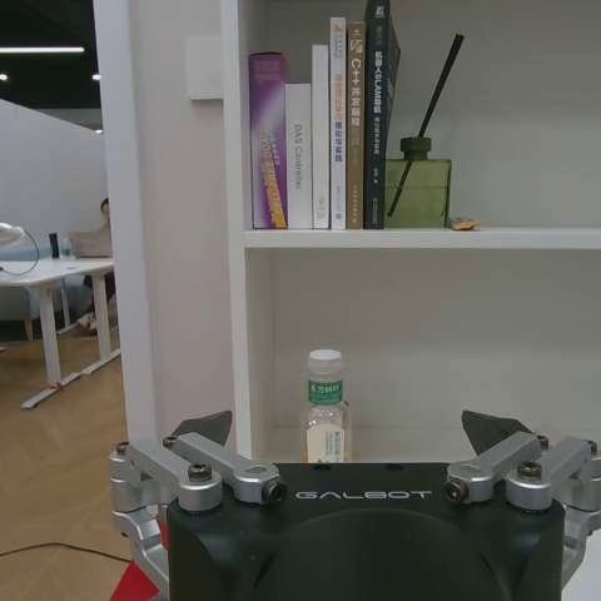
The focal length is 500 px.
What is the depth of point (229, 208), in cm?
54.8
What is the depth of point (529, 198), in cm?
77.1
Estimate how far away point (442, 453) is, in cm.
75.4
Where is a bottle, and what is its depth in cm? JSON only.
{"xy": [327, 422], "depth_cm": 56.9}
